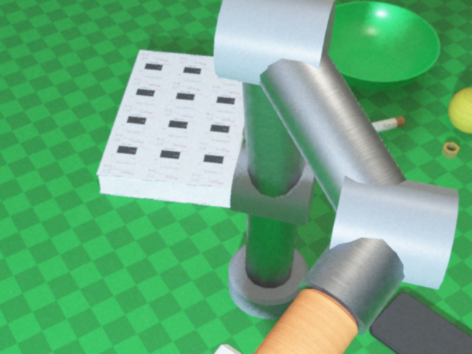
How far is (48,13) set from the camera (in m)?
1.198

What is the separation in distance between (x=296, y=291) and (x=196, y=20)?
550mm

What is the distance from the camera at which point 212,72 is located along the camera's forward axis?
105.1cm

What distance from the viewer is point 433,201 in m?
0.475

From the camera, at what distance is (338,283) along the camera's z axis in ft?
1.507

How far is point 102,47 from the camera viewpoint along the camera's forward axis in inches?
44.93

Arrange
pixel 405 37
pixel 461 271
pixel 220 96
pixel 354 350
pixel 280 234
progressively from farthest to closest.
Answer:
pixel 405 37 > pixel 220 96 > pixel 461 271 > pixel 354 350 > pixel 280 234

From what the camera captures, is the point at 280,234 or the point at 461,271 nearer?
the point at 280,234

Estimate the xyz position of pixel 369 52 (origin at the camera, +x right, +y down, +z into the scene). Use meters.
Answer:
(0.203, -0.188, 1.135)

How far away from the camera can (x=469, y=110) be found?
98.6 cm

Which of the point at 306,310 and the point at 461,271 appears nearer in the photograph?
the point at 306,310

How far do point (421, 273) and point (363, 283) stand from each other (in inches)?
1.66

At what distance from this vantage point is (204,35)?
3.821ft

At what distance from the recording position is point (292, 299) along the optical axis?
2.641 feet

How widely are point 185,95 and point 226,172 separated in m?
0.153

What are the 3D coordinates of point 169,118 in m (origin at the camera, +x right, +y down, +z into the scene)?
(-0.088, -0.077, 0.987)

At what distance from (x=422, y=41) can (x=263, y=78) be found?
661 millimetres

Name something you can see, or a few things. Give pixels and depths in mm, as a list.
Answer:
- battery (389, 124): 1018 mm
- book (175, 132): 970 mm
